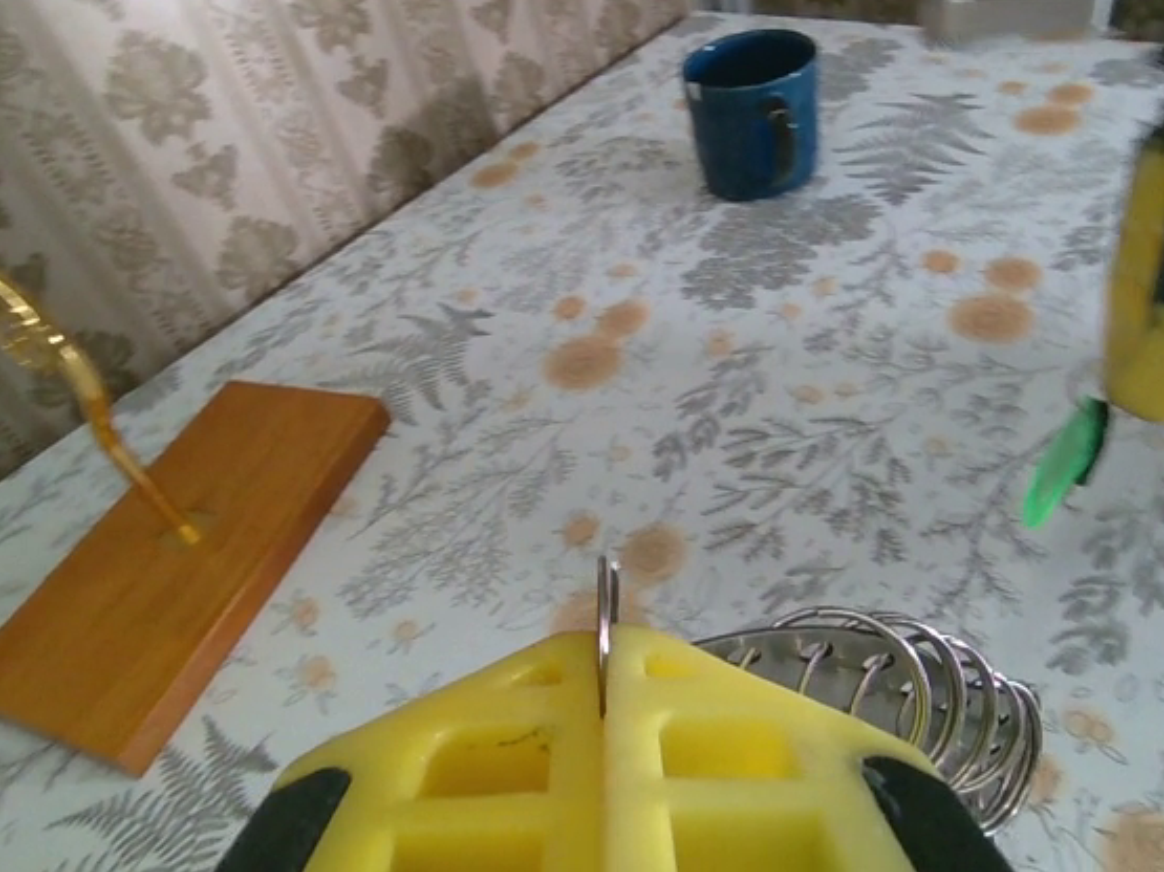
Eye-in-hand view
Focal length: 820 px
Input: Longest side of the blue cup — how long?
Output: about 4.6 inches
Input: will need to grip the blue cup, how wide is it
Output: about 3.2 inches
